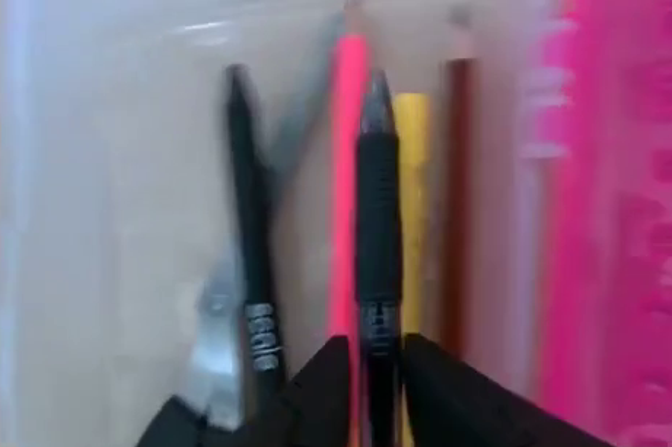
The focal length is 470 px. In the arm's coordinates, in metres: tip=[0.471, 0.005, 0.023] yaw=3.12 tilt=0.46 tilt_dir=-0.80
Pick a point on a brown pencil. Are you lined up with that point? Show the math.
Brown pencil: at (459, 190)
Going straight down, the gripper lands at: (372, 349)
Offset right in the picture ≈ 0.018 m
Offset up in the picture ≈ 0.038 m
Picture right, in the arm's axes = (cos(yaw), sin(yaw)) = (cos(3.12), sin(3.12)) = (-1.000, 0.022)
Picture up, in the arm's axes = (-sin(yaw), cos(yaw)) = (-0.022, -1.000)
Move = offset right × picture right + offset up × picture up = 0.018 × (-1.000, 0.022) + 0.038 × (-0.022, -1.000) = (-0.019, -0.038) m
Target = tip + move = (0.471, 0.005) + (-0.019, -0.038) = (0.452, -0.033) m
Length of the move = √((-0.019)² + (-0.038)²) = 0.042 m
Lined up (within 0.02 m)? 0.042 ≥ 0.02, so no
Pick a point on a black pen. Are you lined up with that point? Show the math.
Black pen: at (378, 204)
Going straight down, the gripper lands at: (372, 349)
Offset right in the picture ≈ 0.005 m
Offset up in the picture ≈ 0.032 m
Picture right, in the arm's axes = (cos(yaw), sin(yaw)) = (cos(3.12), sin(3.12)) = (-1.000, 0.022)
Picture up, in the arm's axes = (-sin(yaw), cos(yaw)) = (-0.022, -1.000)
Move = offset right × picture right + offset up × picture up = 0.005 × (-1.000, 0.022) + 0.032 × (-0.022, -1.000) = (-0.006, -0.032) m
Target = tip + move = (0.471, 0.005) + (-0.006, -0.032) = (0.465, -0.027) m
Length of the move = √((-0.006)² + (-0.032)²) = 0.033 m
Lined up (within 0.02 m)? 0.033 ≥ 0.02, so no
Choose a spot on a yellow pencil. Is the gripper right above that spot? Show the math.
Yellow pencil: at (414, 204)
Going straight down, the gripper lands at: (372, 349)
Offset right in the picture ≈ 0.007 m
Offset up in the picture ≈ 0.034 m
Picture right, in the arm's axes = (cos(yaw), sin(yaw)) = (cos(3.12), sin(3.12)) = (-1.000, 0.022)
Picture up, in the arm's axes = (-sin(yaw), cos(yaw)) = (-0.022, -1.000)
Move = offset right × picture right + offset up × picture up = 0.007 × (-1.000, 0.022) + 0.034 × (-0.022, -1.000) = (-0.008, -0.034) m
Target = tip + move = (0.471, 0.005) + (-0.008, -0.034) = (0.463, -0.029) m
Length of the move = √((-0.008)² + (-0.034)²) = 0.035 m
Lined up (within 0.02 m)? 0.035 ≥ 0.02, so no
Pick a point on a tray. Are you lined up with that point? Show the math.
Tray: at (108, 219)
Going straight down, the gripper lands at: (372, 349)
Offset right in the picture ≈ -0.098 m
Offset up in the picture ≈ 0.035 m
Picture right, in the arm's axes = (cos(yaw), sin(yaw)) = (cos(3.12), sin(3.12)) = (-1.000, 0.022)
Picture up, in the arm's axes = (-sin(yaw), cos(yaw)) = (-0.022, -1.000)
Move = offset right × picture right + offset up × picture up = -0.098 × (-1.000, 0.022) + 0.035 × (-0.022, -1.000) = (0.097, -0.037) m
Target = tip + move = (0.471, 0.005) + (0.097, -0.037) = (0.568, -0.032) m
Length of the move = √(0.097² + (-0.037)²) = 0.104 m
Lined up (within 0.02 m)? 0.104 ≥ 0.02, so no
